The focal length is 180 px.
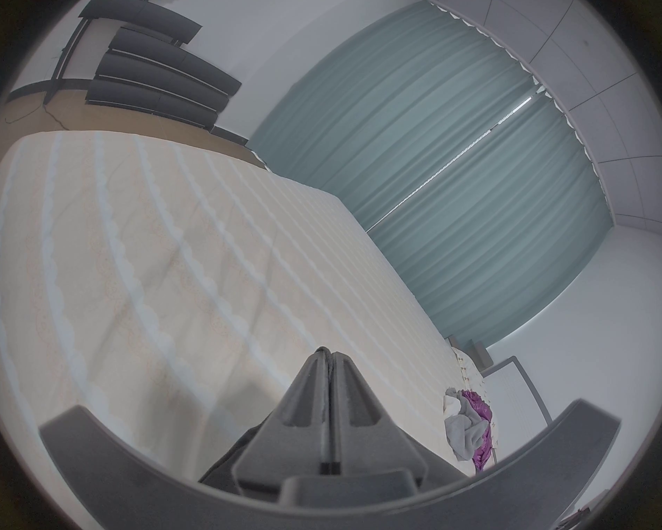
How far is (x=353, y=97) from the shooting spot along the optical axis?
1249 mm

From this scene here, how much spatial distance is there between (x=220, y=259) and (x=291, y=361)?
0.161 meters

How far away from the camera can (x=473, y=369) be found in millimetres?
966

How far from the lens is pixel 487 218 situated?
1.160 m

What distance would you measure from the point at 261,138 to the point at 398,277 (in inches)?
76.07

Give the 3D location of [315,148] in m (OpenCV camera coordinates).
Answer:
(-0.147, -1.077, 1.499)

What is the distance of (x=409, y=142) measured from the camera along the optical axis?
4.053 ft

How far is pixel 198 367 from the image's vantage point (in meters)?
0.127

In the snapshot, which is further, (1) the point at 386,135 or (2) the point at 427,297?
(2) the point at 427,297

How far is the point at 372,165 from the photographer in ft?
4.554

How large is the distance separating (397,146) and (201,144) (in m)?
1.571

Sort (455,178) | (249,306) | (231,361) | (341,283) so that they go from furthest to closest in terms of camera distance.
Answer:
1. (455,178)
2. (341,283)
3. (249,306)
4. (231,361)

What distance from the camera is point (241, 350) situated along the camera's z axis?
170 mm

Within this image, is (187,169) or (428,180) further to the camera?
(428,180)

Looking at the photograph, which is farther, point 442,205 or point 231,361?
point 442,205

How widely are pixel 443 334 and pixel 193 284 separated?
6.490 ft

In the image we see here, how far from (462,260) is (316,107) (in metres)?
1.911

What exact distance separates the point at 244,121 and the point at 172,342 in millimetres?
2096

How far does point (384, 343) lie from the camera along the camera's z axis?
422 mm

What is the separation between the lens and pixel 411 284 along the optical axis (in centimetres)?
152.0

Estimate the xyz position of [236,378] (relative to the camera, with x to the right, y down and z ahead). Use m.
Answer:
(-0.093, 0.111, 0.147)

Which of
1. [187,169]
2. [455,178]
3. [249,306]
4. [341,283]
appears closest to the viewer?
[249,306]

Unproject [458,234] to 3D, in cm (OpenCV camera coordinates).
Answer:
(104.9, -24.6, 128.6)
